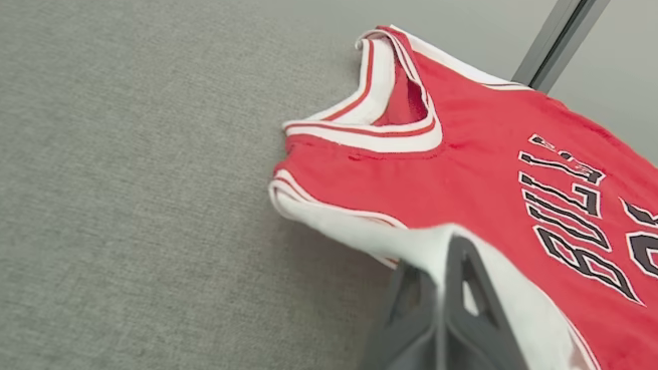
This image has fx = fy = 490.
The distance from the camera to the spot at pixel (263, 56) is 34.6 cm.
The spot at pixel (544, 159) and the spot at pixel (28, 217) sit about 29.6 cm from each other.
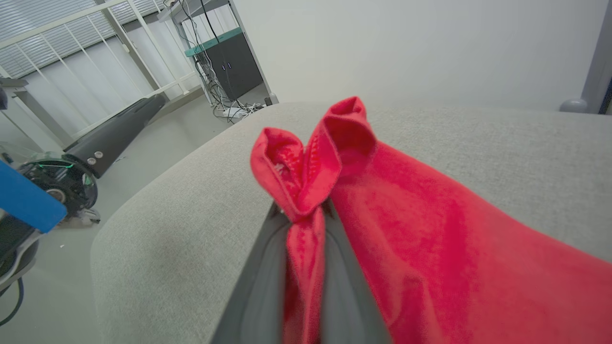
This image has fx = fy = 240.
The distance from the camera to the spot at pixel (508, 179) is 19.9 cm.
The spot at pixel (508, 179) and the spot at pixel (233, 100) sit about 202.4 cm from each other.
